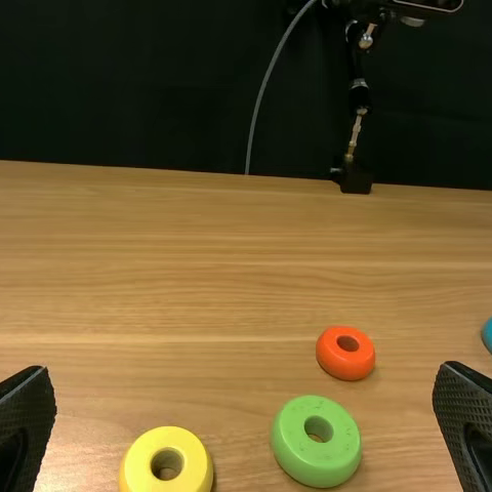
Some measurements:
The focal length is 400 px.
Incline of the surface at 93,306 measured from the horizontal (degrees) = 0
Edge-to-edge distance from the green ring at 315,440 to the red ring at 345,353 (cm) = 3.7
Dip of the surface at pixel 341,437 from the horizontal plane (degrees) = 2
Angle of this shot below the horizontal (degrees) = 31
